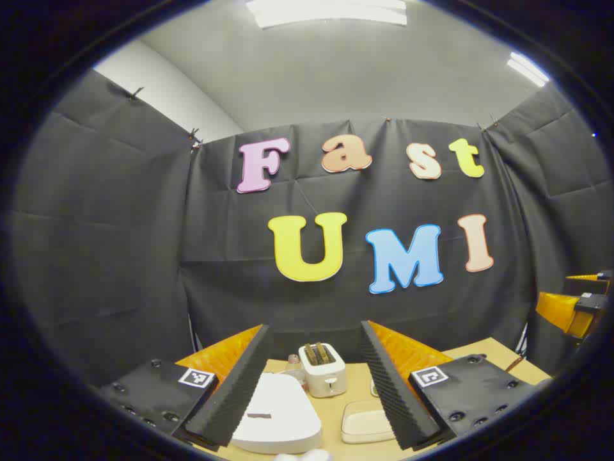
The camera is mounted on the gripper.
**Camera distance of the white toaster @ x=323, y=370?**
Approximately 50.1 centimetres.

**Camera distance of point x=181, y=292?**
Approximately 89.5 centimetres.

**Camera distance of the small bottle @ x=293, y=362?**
Approximately 56.4 centimetres.

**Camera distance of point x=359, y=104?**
Approximately 185.0 centimetres.

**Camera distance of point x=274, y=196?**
Approximately 97.3 centimetres.

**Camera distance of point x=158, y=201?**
Approximately 82.7 centimetres.

